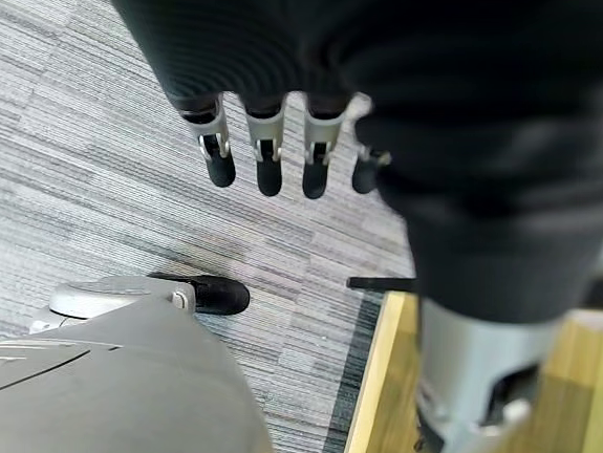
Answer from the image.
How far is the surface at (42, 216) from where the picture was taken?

0.525 m

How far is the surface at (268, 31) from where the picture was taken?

0.065 m

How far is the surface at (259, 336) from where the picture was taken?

0.585 m

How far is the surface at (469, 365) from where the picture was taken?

0.061 m

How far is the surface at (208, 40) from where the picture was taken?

0.069 m

